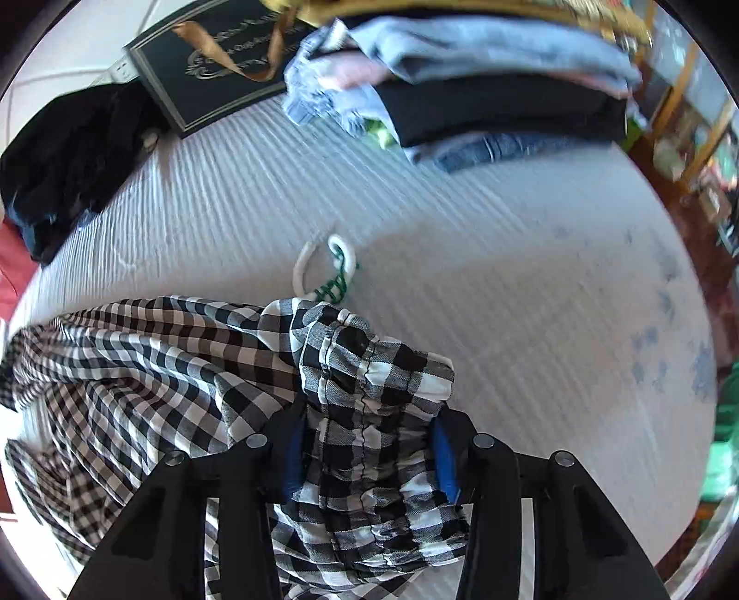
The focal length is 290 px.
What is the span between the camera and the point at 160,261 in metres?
0.27

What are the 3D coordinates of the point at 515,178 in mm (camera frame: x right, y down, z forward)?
(134, -123, 213)

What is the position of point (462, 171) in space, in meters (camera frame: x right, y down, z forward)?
(0.086, -0.129, 0.226)

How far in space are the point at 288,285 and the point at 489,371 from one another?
158 millimetres

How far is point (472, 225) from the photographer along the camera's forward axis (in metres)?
0.20

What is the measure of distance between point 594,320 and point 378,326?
0.16m

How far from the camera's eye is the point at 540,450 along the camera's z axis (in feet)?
0.45

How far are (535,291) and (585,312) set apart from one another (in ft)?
0.14

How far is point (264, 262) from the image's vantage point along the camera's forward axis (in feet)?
0.76

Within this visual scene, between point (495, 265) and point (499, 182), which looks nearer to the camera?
point (495, 265)

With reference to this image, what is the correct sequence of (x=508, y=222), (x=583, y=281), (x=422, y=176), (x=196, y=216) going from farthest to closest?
(x=196, y=216) > (x=422, y=176) > (x=508, y=222) > (x=583, y=281)

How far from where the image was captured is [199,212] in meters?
0.29

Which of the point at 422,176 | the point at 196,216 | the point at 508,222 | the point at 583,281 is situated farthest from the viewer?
the point at 196,216

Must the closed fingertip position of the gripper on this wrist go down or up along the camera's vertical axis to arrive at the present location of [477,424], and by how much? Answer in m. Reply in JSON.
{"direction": "down", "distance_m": 0.030}

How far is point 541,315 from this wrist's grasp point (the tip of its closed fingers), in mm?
128

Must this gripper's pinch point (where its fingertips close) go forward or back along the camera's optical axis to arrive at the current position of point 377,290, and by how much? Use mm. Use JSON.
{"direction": "forward", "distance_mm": 70}

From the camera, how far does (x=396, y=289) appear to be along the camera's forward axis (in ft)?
0.65

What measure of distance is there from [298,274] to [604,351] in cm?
23.7

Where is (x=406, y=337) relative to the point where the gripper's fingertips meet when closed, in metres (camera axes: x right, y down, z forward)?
(0.024, -0.022, 0.053)

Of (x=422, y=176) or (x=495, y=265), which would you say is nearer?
(x=495, y=265)

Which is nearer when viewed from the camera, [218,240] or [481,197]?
[481,197]

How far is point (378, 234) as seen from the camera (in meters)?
0.22

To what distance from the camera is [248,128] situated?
12.49 inches

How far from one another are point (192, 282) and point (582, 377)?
338 millimetres

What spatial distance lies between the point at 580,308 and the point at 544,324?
0.115 ft

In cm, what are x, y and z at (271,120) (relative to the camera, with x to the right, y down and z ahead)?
(-13.4, -27.1, 31.7)

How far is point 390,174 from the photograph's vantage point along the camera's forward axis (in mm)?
240
